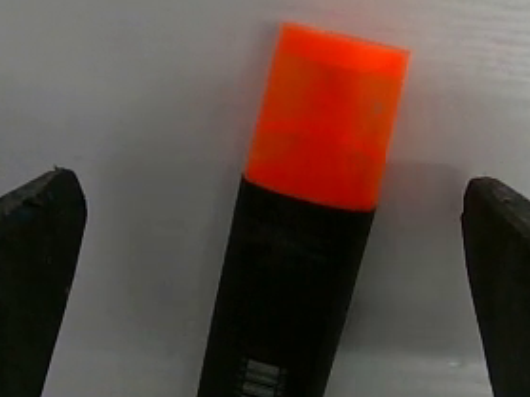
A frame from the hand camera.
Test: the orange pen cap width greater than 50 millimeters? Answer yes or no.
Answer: no
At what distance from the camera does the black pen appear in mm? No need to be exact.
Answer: 148
